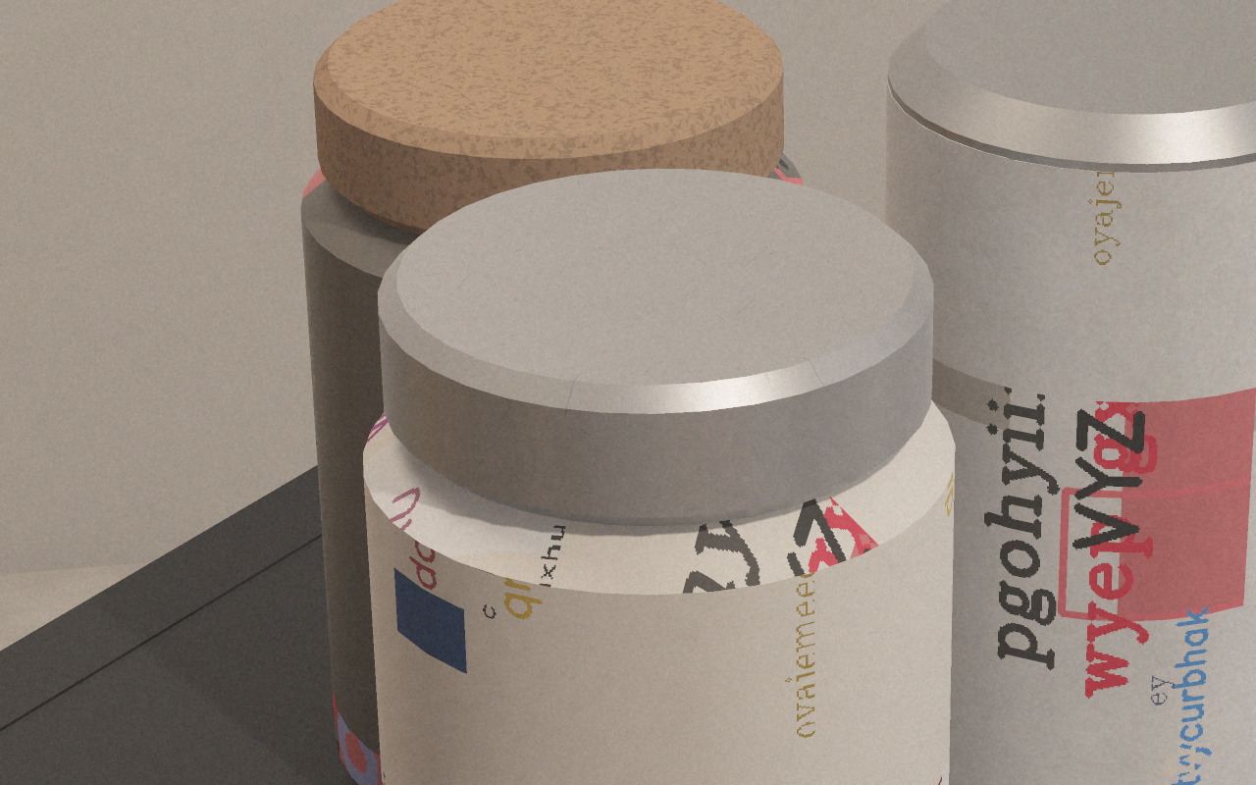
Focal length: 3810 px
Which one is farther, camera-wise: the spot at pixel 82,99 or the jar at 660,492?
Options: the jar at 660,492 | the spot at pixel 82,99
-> the spot at pixel 82,99
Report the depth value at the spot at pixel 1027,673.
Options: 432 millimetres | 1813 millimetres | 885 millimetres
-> 432 millimetres
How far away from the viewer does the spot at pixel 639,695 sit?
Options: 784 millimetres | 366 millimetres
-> 366 millimetres
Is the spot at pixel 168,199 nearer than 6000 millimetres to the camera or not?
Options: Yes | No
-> Yes
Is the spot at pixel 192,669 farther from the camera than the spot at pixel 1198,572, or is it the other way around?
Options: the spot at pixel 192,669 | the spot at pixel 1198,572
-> the spot at pixel 192,669
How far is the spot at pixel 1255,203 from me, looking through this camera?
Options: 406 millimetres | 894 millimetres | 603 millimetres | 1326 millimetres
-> 406 millimetres
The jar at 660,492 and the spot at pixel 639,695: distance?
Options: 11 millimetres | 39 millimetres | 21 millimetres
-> 21 millimetres
